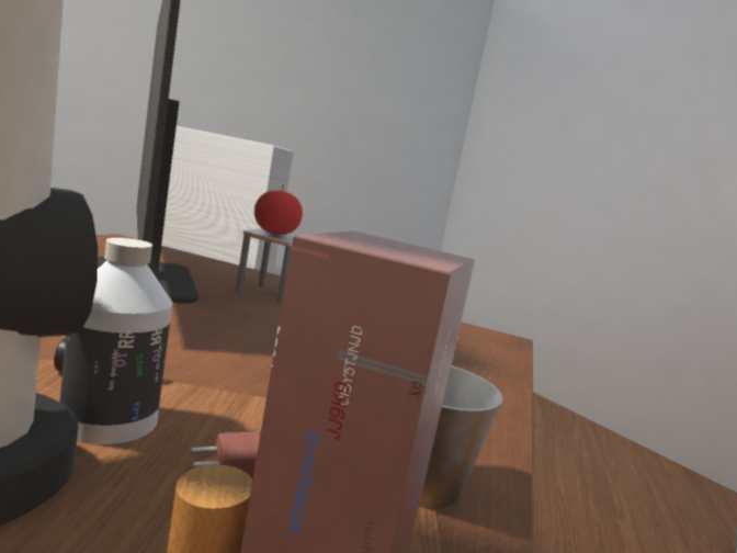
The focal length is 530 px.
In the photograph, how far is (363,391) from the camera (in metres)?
0.231

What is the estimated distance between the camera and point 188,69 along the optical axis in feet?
8.294

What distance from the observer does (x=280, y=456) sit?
0.248m

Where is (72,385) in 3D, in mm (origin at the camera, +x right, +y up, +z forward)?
(-209, -78, 388)

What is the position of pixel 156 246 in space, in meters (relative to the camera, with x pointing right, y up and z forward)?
(-0.319, 0.046, 0.818)

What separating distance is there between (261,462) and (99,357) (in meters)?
0.191

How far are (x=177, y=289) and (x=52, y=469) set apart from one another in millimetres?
503

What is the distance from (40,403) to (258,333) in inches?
13.61

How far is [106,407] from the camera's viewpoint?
1.279 feet

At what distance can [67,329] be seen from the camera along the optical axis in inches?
12.75

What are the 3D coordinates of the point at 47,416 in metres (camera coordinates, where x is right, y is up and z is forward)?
(-0.207, -0.090, 0.354)

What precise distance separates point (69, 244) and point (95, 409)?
0.145 meters

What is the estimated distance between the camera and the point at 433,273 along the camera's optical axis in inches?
8.44

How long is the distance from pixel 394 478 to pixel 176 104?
0.707 m

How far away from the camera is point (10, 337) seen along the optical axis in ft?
0.994

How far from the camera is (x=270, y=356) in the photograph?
631 mm

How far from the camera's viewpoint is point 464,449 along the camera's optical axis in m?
0.370
